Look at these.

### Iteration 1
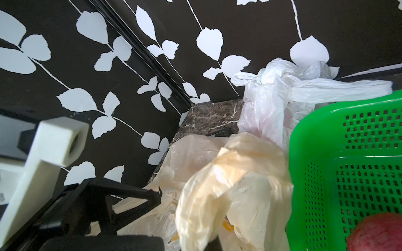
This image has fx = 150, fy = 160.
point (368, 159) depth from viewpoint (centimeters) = 23.5
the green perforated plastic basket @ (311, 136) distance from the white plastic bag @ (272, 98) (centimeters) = 8.8
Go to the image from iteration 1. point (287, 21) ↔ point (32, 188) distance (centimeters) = 47.7
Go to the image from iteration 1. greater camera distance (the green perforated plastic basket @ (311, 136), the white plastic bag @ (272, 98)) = white plastic bag

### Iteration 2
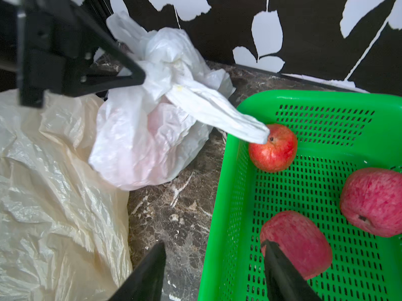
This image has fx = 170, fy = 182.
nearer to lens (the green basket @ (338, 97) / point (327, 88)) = green basket @ (338, 97)
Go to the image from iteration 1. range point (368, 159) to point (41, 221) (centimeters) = 40.9
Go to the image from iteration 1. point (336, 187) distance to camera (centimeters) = 23.9
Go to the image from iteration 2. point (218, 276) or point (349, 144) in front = point (218, 276)
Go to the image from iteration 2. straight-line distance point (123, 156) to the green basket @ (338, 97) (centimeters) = 29.6
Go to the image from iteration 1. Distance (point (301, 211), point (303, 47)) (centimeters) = 35.8
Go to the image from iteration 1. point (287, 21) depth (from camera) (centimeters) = 34.4
